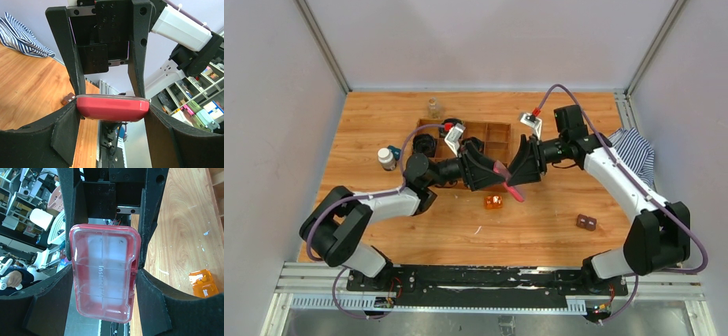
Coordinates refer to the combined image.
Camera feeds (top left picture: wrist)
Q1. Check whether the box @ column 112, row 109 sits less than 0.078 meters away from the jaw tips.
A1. yes

